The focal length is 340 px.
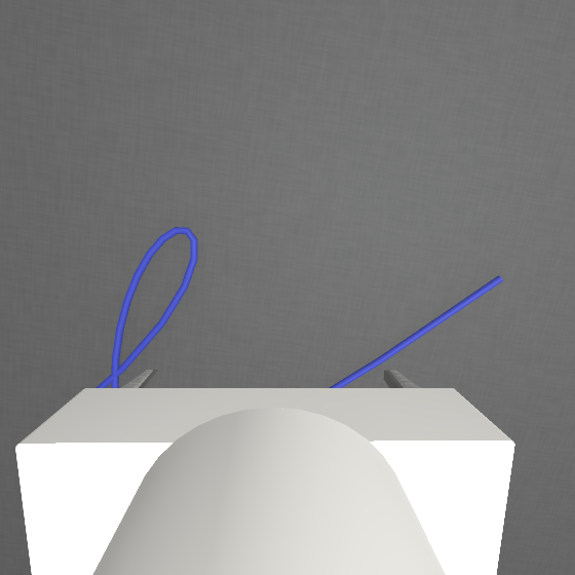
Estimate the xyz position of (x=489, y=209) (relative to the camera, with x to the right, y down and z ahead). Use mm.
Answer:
(151, -58, 256)

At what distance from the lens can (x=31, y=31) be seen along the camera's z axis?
0.745 feet

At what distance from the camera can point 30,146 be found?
24.1 centimetres

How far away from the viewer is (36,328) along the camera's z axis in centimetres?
26.7

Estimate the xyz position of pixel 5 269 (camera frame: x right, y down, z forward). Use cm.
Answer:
(-21.2, -1.4, 25.7)

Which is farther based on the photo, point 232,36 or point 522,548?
point 522,548

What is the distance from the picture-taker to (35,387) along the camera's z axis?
0.906 ft

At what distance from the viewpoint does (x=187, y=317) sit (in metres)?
0.27

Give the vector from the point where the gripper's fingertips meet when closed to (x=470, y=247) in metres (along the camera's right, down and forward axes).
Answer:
(0.147, -0.069, 0.109)

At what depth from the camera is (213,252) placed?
0.846 feet

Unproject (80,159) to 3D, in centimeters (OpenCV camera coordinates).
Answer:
(-14.7, -9.1, 24.3)

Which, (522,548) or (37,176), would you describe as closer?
(37,176)

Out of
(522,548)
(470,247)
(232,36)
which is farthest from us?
(522,548)

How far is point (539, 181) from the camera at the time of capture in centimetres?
25.3

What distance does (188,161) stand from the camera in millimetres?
245

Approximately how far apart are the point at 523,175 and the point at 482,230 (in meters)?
0.05

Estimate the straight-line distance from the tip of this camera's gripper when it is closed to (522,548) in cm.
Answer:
34.5

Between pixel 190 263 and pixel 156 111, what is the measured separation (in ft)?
0.35

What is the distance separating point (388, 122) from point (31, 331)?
0.31 m

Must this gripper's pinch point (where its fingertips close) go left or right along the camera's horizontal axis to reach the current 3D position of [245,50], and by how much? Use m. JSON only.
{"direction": "left", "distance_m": 0.022}

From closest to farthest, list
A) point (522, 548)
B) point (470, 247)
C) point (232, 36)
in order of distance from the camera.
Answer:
point (232, 36) → point (470, 247) → point (522, 548)

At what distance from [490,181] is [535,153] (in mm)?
37

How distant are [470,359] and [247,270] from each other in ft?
0.64

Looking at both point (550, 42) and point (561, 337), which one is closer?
point (550, 42)

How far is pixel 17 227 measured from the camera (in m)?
0.25

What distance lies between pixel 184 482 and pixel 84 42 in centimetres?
28.9

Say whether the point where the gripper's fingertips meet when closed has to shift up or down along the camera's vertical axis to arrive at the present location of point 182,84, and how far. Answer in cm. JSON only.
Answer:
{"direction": "up", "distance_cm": 17.9}
